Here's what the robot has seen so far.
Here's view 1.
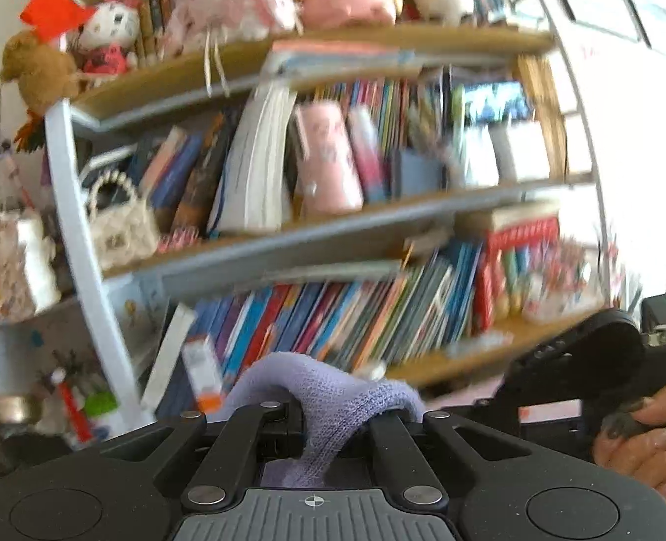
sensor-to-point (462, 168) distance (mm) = 536
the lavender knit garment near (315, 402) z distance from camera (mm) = 102
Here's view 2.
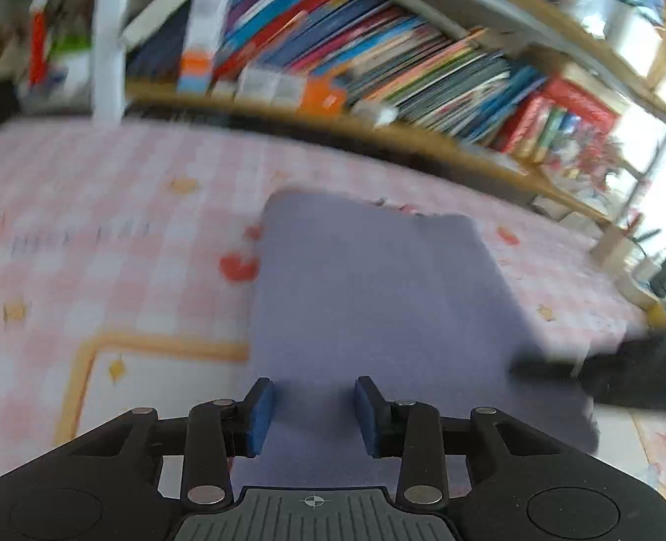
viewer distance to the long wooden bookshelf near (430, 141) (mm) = 535
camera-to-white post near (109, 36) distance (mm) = 339
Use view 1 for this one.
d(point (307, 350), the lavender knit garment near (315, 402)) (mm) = 525
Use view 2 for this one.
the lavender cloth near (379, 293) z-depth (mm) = 211
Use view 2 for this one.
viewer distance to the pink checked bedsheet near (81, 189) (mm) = 299
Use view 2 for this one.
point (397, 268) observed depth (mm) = 231
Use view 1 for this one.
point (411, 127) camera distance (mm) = 581
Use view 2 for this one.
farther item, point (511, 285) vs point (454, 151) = point (454, 151)
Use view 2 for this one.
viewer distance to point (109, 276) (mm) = 237
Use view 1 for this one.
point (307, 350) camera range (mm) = 617
